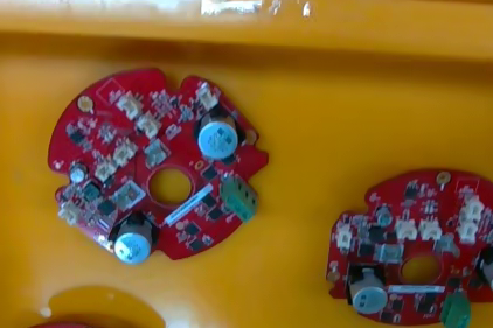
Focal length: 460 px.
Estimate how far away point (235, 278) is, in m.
0.232
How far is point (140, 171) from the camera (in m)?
0.202
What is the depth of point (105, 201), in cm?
20.6
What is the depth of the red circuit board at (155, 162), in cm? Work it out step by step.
Actual size ≈ 8.8 cm
Edges: (50, 150), (253, 174)
Apparent size = √((253 - 50)² + (174 - 150)²) = 204 px
Depth = focal length · actual size / apparent size = 460 · 8.8 / 204 = 19.8 cm
